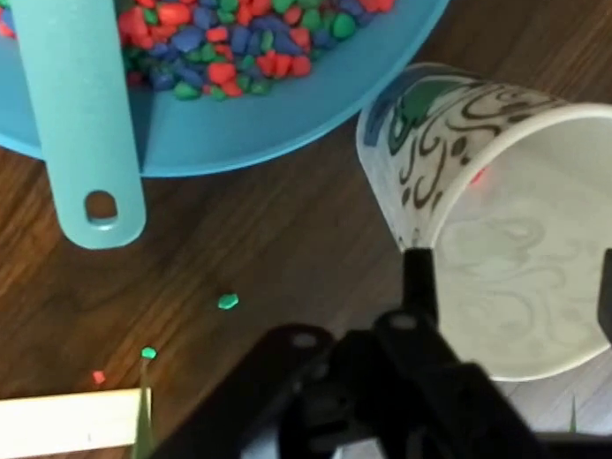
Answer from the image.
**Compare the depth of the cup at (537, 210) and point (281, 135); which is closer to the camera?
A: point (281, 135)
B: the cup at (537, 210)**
A

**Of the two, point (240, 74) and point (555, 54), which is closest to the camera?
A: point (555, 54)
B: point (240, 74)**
B

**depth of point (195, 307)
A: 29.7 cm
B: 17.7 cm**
A

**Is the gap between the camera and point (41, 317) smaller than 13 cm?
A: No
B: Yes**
A

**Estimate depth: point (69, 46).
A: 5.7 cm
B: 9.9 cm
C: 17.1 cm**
C

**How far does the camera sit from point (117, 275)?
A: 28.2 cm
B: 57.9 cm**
A

